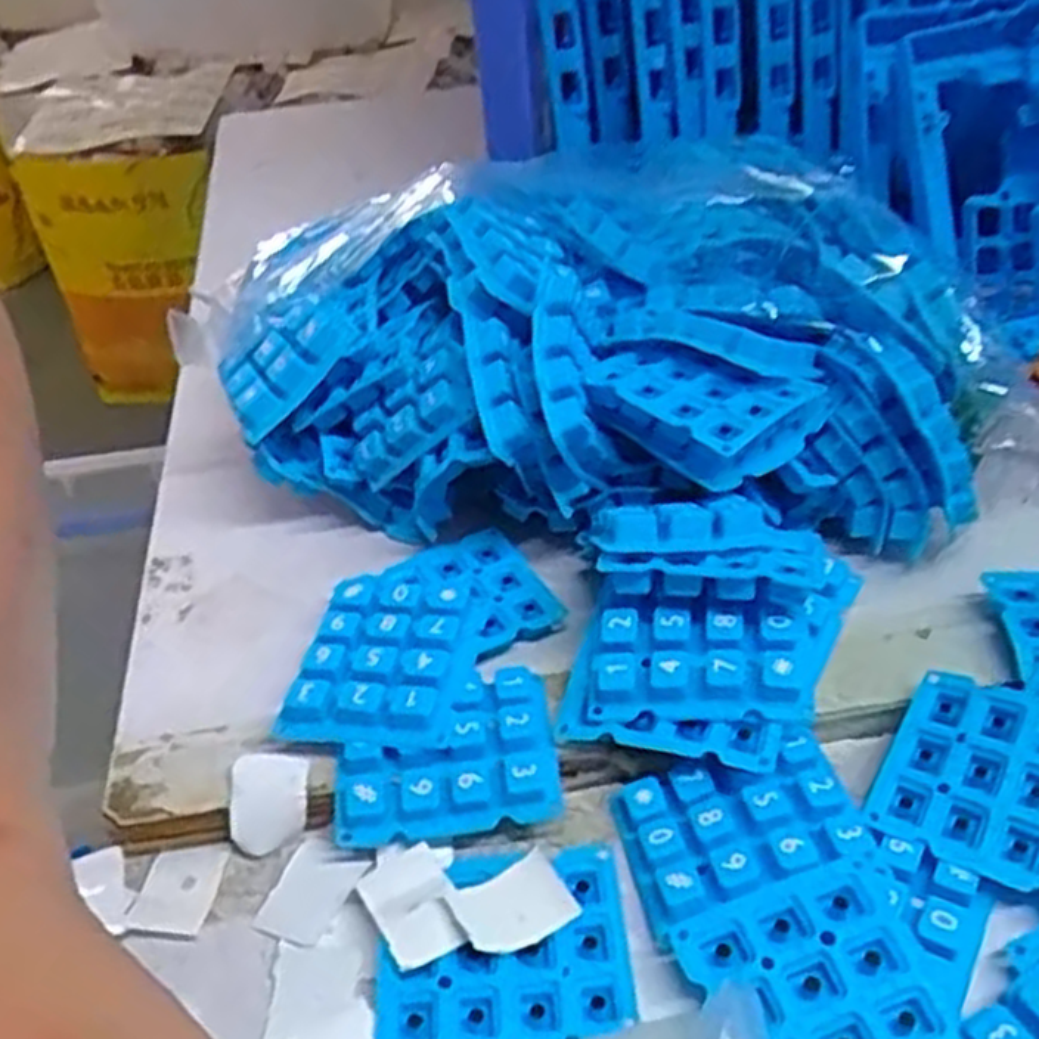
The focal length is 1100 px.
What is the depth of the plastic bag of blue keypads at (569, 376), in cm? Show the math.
Opposite edges: (221, 336), (1017, 366)
True size ≈ 28.2 cm
Apparent size = √((1017 - 221)² + (366 - 336)²) = 797 px
Depth = focal length · true size / apparent size = 1100 · 28.2 / 797 = 38.9 cm
